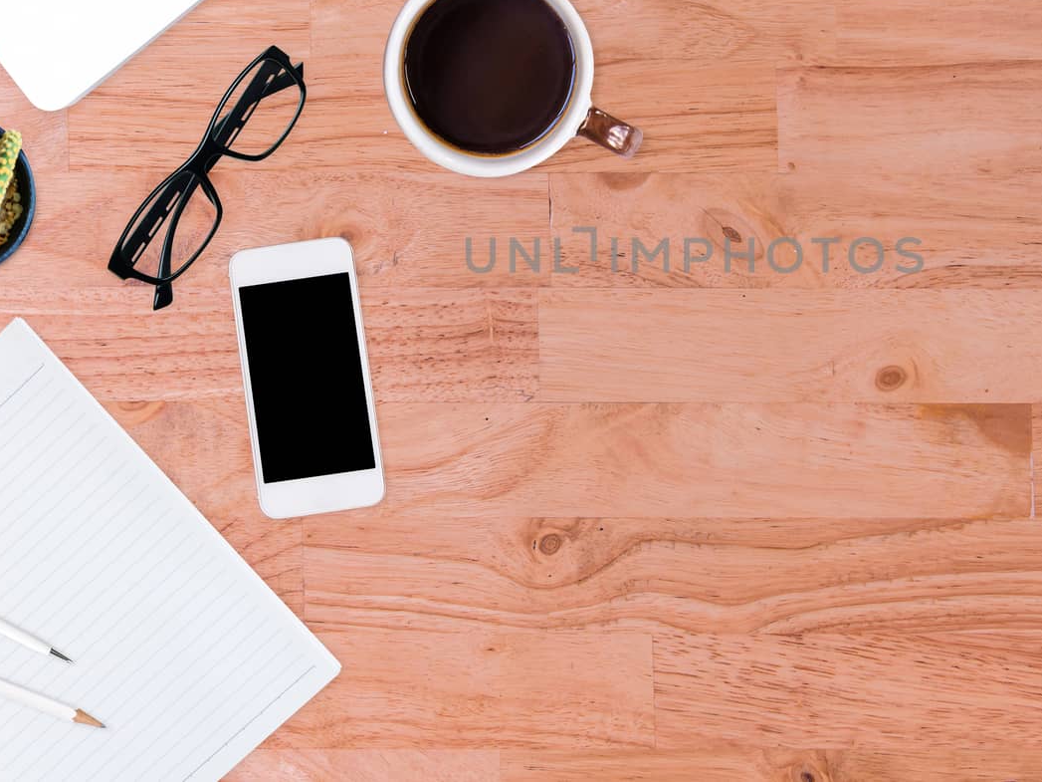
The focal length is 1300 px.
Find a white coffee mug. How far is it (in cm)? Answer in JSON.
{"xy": [559, 129], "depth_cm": 55.1}
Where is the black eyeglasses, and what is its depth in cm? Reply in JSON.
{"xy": [177, 194], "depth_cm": 59.5}
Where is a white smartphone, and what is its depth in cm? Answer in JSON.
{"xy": [308, 380], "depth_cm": 59.5}
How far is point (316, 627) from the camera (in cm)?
60.2
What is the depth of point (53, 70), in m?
0.57
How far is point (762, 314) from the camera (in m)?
0.61
